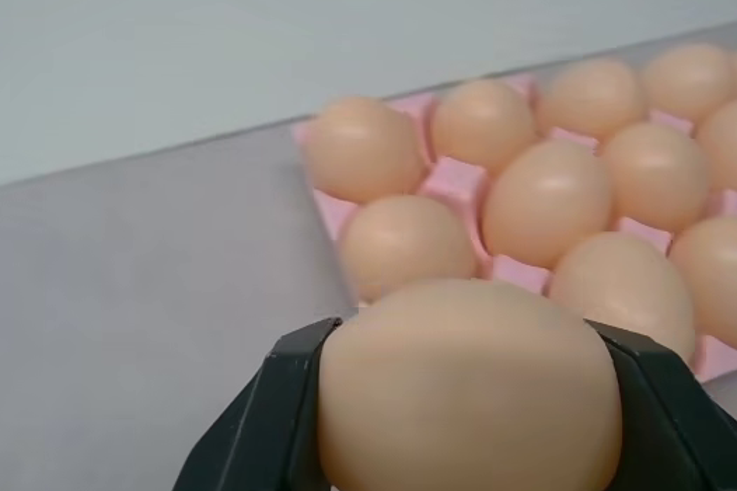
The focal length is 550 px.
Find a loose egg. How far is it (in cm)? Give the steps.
Pixel: (470, 410)
Edges: (320, 410), (620, 410)
Apparent span = 620 - 320 = 300 px
Physical span ≈ 4.2 cm
Distance = focal length × physical span / apparent span = 550 × 4.2 / 300 = 7.7 cm
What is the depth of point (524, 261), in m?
0.179
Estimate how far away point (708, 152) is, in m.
0.206
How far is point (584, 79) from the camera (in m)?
0.207
